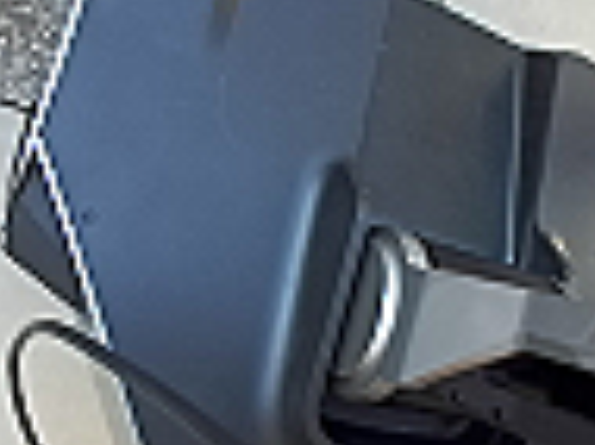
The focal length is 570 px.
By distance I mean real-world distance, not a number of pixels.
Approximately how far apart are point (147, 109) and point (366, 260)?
0.616ft

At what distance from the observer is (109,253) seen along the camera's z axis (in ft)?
1.27

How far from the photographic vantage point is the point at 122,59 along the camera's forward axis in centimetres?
40.9

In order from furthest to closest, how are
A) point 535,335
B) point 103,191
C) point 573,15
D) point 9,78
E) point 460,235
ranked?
point 573,15 → point 9,78 → point 460,235 → point 103,191 → point 535,335

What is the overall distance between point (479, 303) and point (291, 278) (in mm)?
152

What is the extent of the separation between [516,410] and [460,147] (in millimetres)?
309

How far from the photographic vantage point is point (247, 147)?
1.413 ft

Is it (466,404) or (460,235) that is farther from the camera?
(460,235)

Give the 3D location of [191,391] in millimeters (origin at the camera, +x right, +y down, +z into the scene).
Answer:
(-72, 116, 388)

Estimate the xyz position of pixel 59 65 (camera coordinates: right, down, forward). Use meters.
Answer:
(-0.159, -0.105, 0.396)

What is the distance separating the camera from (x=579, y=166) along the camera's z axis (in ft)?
1.82

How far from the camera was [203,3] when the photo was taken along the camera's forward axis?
0.43m

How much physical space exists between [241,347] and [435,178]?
0.24 meters

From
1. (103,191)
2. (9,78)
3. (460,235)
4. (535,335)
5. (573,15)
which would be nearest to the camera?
(535,335)

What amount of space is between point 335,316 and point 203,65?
20.7 cm

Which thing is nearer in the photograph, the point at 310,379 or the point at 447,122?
the point at 310,379

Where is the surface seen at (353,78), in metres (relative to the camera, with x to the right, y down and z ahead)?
(0.047, -0.119, 0.471)

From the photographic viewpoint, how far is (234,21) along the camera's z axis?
44.1 cm

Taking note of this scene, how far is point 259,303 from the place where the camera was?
1.357 feet

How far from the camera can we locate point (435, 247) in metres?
0.39

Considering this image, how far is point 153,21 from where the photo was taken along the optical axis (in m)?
0.42

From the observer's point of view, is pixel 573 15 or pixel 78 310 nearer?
pixel 78 310

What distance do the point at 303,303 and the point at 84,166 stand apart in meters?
0.18
